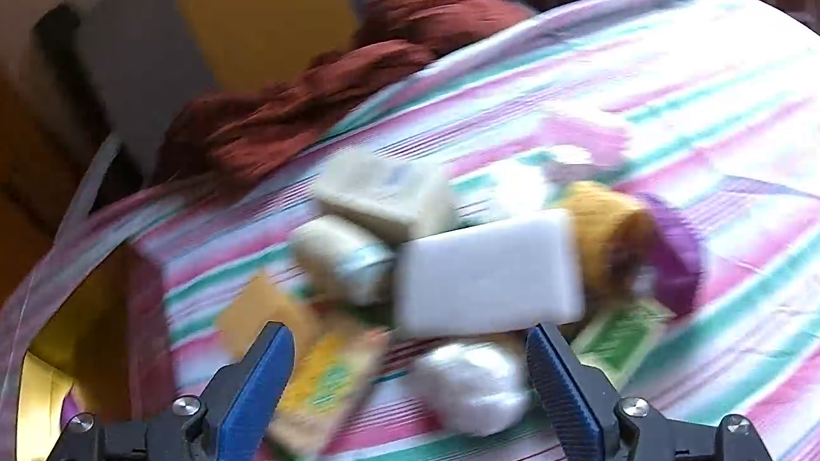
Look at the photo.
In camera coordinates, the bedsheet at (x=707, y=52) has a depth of 31.6 centimetres.
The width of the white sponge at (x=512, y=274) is 5.7 centimetres.
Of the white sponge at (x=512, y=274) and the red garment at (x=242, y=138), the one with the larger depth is the red garment.
